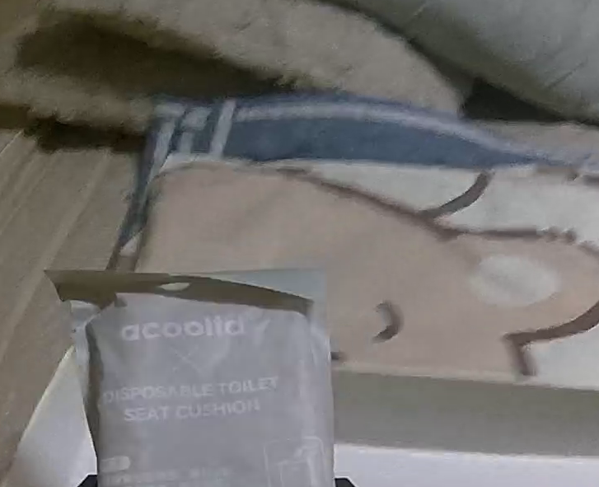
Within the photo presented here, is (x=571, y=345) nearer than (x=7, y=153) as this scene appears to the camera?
Yes

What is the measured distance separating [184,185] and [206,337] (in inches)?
12.87

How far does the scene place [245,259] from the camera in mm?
405

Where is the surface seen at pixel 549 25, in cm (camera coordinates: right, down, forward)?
(27.1, -24.2, 60.5)

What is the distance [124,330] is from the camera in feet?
0.457

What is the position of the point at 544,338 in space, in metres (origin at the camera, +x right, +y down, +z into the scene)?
(0.158, 0.055, 0.374)

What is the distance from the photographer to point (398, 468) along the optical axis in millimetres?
282

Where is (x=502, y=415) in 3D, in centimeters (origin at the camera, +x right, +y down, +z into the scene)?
(9.9, 7.9, 28.0)

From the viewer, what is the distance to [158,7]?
0.512 meters

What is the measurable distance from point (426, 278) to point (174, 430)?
0.306m

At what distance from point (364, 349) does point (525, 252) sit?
160 mm

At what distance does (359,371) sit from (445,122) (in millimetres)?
346

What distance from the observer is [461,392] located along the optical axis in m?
0.275

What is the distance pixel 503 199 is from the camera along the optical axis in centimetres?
48.2

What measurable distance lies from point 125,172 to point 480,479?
0.410 m

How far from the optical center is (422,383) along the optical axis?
27.3 cm

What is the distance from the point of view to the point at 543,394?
27.4 centimetres

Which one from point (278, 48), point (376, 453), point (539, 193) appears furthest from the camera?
point (278, 48)

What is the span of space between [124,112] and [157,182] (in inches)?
5.28

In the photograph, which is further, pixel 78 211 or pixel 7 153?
pixel 7 153

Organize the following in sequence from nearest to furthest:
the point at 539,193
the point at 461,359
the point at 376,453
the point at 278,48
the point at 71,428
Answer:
the point at 71,428 → the point at 376,453 → the point at 461,359 → the point at 539,193 → the point at 278,48

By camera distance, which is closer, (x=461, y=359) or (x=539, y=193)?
(x=461, y=359)

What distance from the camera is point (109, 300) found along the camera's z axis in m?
0.141
